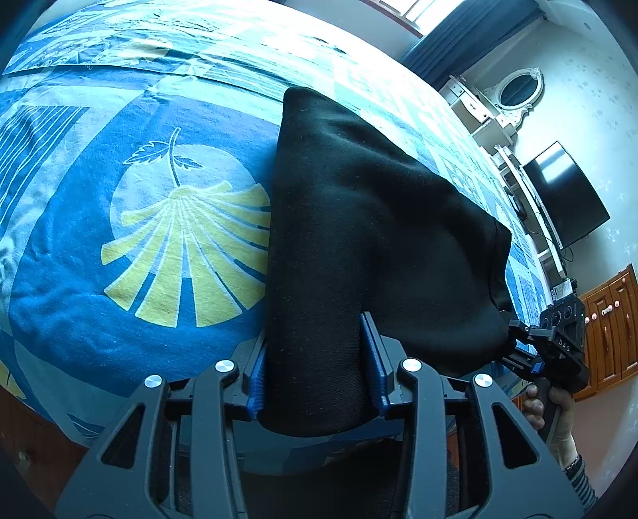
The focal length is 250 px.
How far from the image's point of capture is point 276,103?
0.233 metres

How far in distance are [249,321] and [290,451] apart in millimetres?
81

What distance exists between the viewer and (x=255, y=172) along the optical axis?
0.573 feet

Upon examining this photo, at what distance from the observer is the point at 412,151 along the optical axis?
360mm

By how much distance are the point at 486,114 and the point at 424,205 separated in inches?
99.20

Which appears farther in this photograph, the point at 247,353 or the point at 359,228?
the point at 359,228

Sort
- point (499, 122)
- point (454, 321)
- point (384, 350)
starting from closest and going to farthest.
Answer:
1. point (384, 350)
2. point (454, 321)
3. point (499, 122)

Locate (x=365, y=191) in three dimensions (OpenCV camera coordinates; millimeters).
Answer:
(28, -40, 141)

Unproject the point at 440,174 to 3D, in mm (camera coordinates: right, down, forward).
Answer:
(219, -149, 384)

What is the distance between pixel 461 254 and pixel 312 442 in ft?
0.637

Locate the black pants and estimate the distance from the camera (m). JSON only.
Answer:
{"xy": [358, 207], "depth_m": 0.129}

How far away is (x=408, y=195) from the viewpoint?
0.525 ft

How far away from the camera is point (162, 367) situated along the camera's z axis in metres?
0.091

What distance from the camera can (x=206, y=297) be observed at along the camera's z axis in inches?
4.69

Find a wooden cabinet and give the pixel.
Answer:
[610,330]

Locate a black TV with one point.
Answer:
[566, 196]

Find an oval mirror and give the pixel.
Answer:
(519, 87)

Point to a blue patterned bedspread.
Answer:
(100,280)

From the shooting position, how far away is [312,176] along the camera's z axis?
12.6cm

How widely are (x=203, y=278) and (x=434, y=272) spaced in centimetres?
15.3

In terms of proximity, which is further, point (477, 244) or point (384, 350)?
point (477, 244)

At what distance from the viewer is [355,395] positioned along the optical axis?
0.085m
